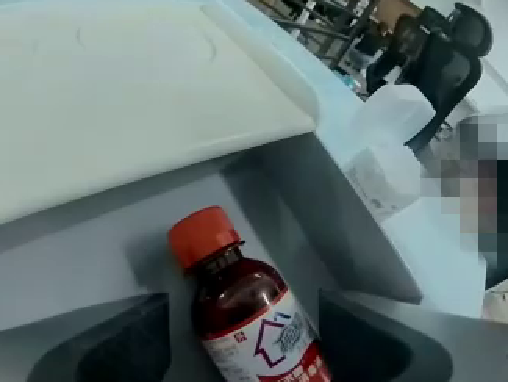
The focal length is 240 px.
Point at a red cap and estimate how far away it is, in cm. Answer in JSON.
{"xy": [207, 230], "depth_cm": 9.5}
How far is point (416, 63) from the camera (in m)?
1.044
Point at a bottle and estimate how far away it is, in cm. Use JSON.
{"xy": [252, 326], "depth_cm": 7.8}
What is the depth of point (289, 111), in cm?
12.9
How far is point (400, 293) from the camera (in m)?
0.113
